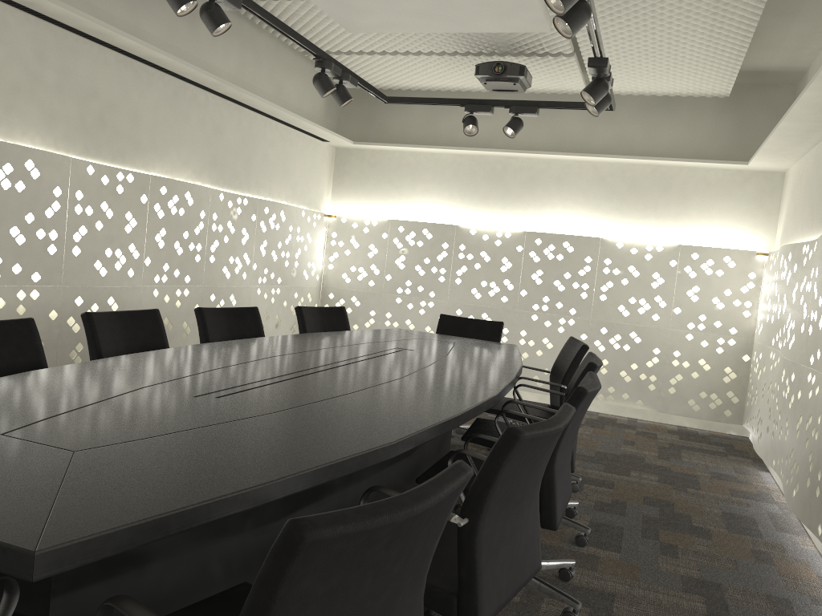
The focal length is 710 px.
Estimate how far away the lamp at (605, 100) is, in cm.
349.3
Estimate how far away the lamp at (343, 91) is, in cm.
398.1
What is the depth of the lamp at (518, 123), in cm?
431.5
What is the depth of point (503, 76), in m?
4.584
